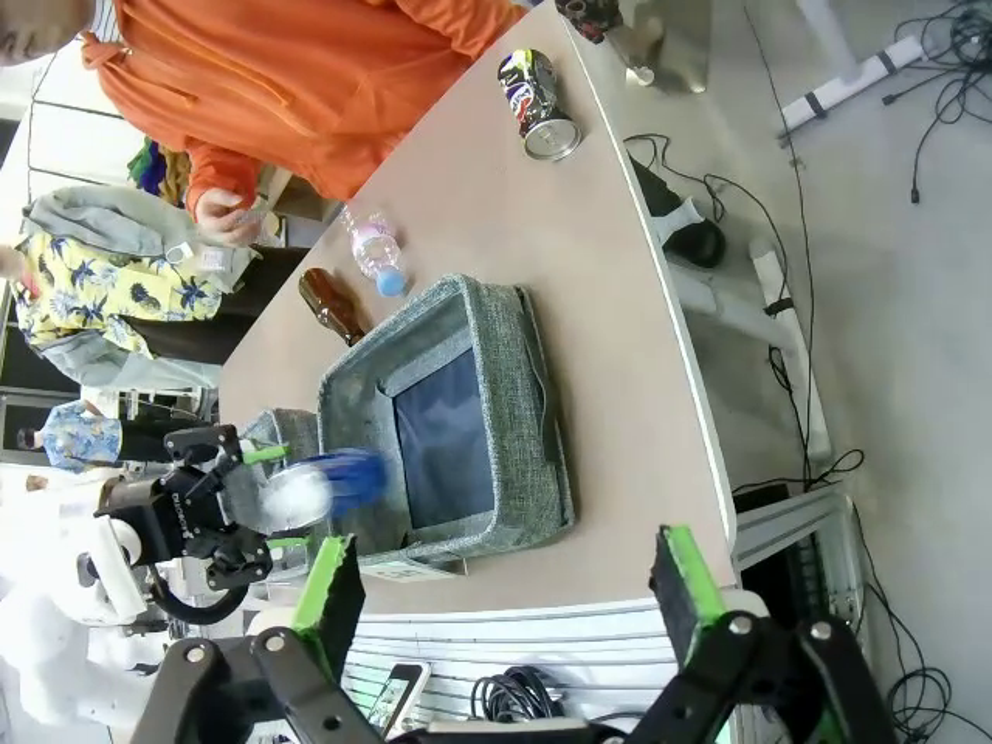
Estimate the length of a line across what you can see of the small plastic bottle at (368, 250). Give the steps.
Physical size ≈ 5.6 cm
Edge pixels: (353, 256), (396, 242)
Size in the image = sqrt((396 - 353)^2 + (256 - 242)^2) = 45 px
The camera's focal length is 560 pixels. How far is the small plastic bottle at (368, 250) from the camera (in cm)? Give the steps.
Distance = focal length * physical size / size in the image = 560 * 5.6 / 45 = 69.7 cm
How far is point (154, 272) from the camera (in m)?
1.162
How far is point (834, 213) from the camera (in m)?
1.024
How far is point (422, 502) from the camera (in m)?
0.597
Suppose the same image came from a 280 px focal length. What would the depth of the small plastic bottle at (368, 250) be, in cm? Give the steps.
Distance = focal length * physical size / size in the image = 280 * 5.6 / 45 = 34.8 cm
